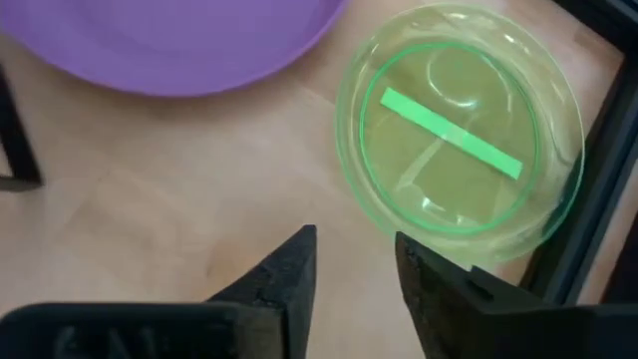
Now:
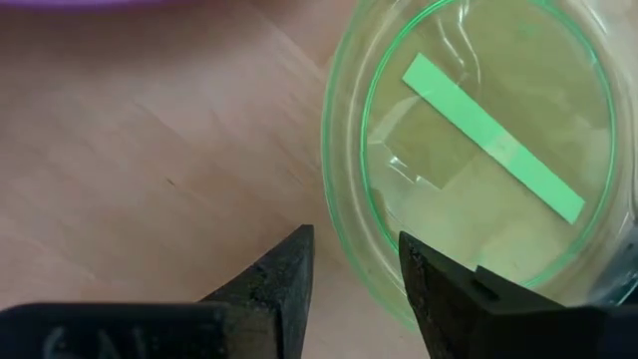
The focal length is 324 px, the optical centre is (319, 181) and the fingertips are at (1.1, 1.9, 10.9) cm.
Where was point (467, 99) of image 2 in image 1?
[424, 106]
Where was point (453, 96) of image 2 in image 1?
[414, 108]
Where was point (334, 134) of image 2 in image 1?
[343, 139]
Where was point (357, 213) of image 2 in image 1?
[365, 182]
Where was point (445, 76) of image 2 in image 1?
[406, 98]
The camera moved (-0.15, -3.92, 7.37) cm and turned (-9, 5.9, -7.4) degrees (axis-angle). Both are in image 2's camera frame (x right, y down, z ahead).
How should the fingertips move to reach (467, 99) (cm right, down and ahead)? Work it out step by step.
Same point in image 1: (424, 106)
Lens distortion: small
With the camera's turn undone = (424, 106) rotated by (9, -5.9, 7.4) degrees = (404, 66)
Parallax in x = 404 - 467 = -63 px
Pixels from centre = 404 - 319 = 85 px
Depth = (focal length · move right - pixels from centre · move ahead) / parallax = (324 · (-0.15) - 85 · 7.37) / (-63) = (-48.6 - 626.45) / (-63) = -675.05 / (-63) = 10.7 cm
Right of the camera = (x - centre x) · depth / focal length = (467 - 319) · 10.7 / 324 = 4.9 cm
Down from the camera = (y - centre y) · depth / focal length = (99 - 181) · 10.7 / 324 = -2.7 cm
Offset = (right, down, depth) - fingertips = (4.9, -2.7, 10.7) - (1.1, 1.9, 10.9) = (3.8, -4.6, -0.2) cm
Is that point where the fingertips would close? no
